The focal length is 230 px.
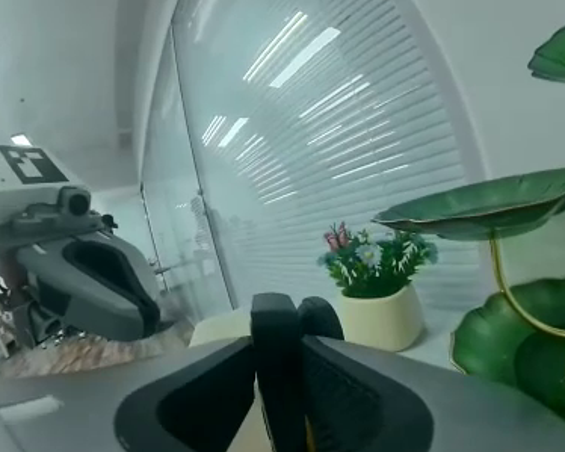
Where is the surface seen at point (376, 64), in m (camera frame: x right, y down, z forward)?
(0.168, -0.287, 0.340)

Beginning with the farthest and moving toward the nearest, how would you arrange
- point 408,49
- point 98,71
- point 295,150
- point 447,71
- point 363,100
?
1. point 98,71
2. point 295,150
3. point 363,100
4. point 408,49
5. point 447,71

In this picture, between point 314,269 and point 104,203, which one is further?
point 104,203

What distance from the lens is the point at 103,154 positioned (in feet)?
11.721

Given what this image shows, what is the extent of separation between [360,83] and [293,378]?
1.514ft

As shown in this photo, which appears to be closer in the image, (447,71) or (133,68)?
(447,71)

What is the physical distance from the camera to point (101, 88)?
7.902ft

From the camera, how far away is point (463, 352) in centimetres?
16.7

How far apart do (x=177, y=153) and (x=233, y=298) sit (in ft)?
3.159

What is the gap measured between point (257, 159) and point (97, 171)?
4.516 m

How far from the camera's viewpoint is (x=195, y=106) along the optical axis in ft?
3.273

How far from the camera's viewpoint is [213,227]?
1.124m

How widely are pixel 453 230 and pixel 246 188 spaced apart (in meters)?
0.711

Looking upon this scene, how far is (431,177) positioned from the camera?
0.321 metres

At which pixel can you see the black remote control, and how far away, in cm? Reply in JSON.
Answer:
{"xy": [278, 366], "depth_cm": 9.8}

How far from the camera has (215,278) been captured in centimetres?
125.6

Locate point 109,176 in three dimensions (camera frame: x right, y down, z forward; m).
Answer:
(-3.239, -0.942, 3.635)

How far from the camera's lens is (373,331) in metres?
0.277
